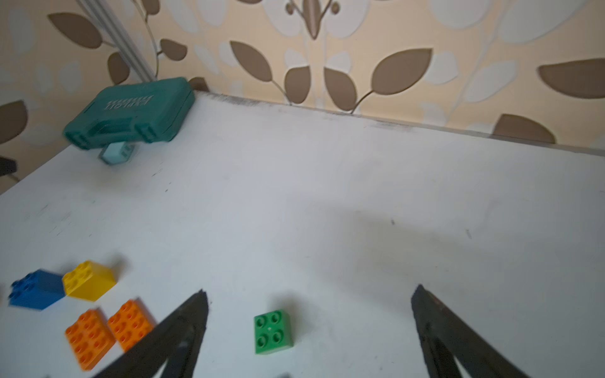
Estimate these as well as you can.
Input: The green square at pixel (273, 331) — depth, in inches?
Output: Looks like 9.3 in.
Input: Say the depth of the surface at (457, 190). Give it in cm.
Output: 34.7 cm from the camera.
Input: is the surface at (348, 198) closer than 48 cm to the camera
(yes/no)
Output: Yes.
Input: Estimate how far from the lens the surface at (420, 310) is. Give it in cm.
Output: 9.6 cm, roughly.
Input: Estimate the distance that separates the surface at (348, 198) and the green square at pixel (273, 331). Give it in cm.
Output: About 21.2 cm, straight-line.
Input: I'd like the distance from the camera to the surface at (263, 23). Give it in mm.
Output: That's 407 mm.
